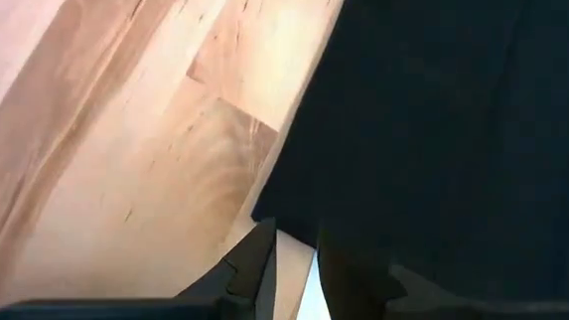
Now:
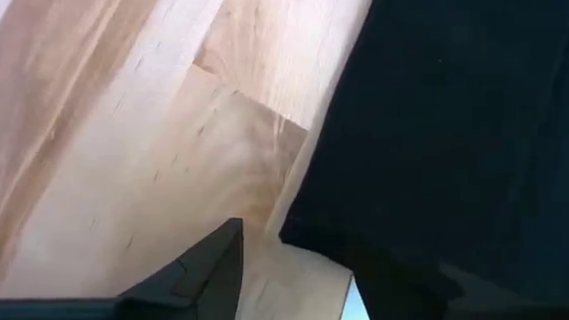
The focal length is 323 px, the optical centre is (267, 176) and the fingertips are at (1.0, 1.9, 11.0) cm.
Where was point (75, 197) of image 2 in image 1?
[91, 175]
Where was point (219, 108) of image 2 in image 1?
[206, 111]
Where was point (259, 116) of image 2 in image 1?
[238, 118]
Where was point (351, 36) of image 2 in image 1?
[315, 57]
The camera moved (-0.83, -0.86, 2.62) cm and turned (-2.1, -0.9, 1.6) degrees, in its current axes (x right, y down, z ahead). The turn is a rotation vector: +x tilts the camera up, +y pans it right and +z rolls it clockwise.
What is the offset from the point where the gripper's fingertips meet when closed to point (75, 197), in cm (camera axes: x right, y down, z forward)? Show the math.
In image 1: (91, 175)
Lens distortion: small
Corrected for the turn = (91, 175) rotated by (2.1, 0.9, -1.6) degrees = (97, 168)
Parallax in y = 168 − 197 = -29 px
Pixels from centre = 168 − 176 = -8 px
Depth = (focal length × move down − pixels from centre × move ahead) ÷ parallax = (323 × (-0.86) − (-8) × 2.62) ÷ (-29) = (-277.78 − (-20.96)) ÷ (-29) = -256.82 ÷ (-29) = 8.9 cm
Right of the camera = (x − centre x) × depth ÷ focal length = (75 − 267) × 8.9 ÷ 323 = -5.3 cm
Down from the camera = (y − centre y) × depth ÷ focal length = (197 − 176) × 8.9 ÷ 323 = 0.6 cm
Offset = (right, down, depth) − fingertips = (-5.3, 0.6, 8.9) − (1.0, 1.9, 11.0) = (-6.3, -1.3, -2.1) cm
If I closed now, would that point be between the fingertips? no
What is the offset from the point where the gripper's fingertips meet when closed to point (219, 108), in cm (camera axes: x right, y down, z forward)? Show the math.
In image 1: (206, 111)
Lens distortion: small, but the shift is too small to rely on once the turn is undone
Depth ≈ 10.5 cm
Right of the camera = (x − centre x) × depth ÷ focal length = (219 − 267) × 10.5 ÷ 323 = -1.6 cm
Down from the camera = (y − centre y) × depth ÷ focal length = (108 − 176) × 10.5 ÷ 323 = -2.2 cm
Offset = (right, down, depth) − fingertips = (-1.6, -2.2, 10.5) − (1.0, 1.9, 11.0) = (-2.6, -4.1, -0.5) cm
If I closed now, would that point be between the fingertips? no
